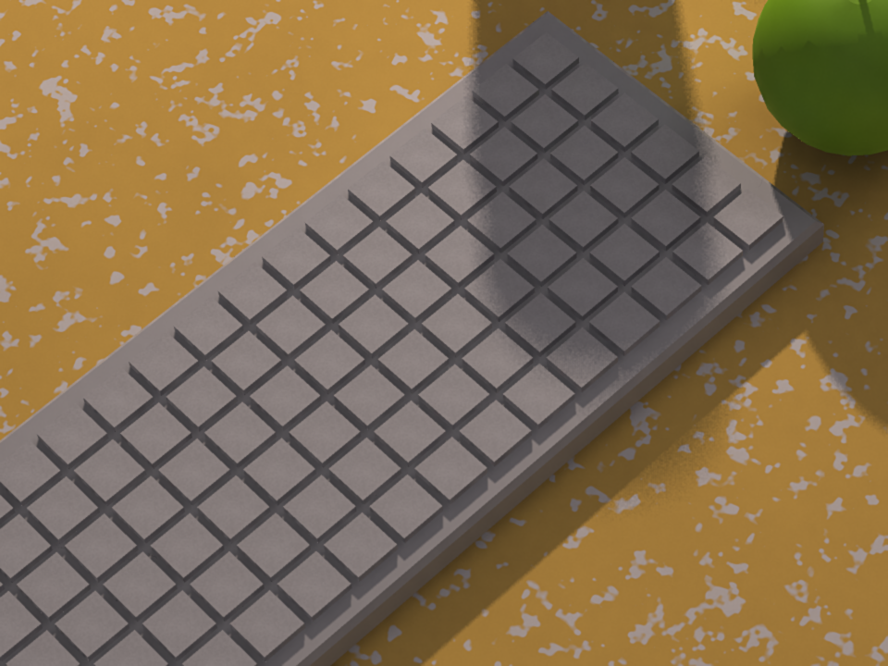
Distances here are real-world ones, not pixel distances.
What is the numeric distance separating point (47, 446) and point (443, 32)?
8.40 inches

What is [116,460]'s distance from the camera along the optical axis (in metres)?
0.881

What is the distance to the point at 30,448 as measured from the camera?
886 mm

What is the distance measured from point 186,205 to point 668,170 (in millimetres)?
165

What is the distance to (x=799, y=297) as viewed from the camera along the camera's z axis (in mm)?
915

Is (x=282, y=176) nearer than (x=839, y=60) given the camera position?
No

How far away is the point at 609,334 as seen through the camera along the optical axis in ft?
2.929

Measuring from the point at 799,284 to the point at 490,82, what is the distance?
0.127 m

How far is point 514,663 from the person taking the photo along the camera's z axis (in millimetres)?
851

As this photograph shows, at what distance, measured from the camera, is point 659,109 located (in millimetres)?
944

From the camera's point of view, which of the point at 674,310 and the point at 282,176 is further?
the point at 282,176

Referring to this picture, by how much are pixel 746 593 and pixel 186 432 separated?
0.183 metres

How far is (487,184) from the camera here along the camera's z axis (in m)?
0.928

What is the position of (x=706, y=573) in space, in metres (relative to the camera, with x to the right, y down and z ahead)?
(0.081, 0.074, 0.863)

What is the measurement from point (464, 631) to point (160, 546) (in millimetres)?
97

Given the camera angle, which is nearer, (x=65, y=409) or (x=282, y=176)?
(x=65, y=409)

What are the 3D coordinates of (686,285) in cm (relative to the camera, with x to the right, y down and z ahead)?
(7.8, -1.5, 90.1)

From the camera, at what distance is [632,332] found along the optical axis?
893mm

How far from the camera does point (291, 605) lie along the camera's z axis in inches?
33.54

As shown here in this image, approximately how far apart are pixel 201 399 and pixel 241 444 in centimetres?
2.2

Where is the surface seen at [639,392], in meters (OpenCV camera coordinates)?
(0.062, 0.019, 0.893)
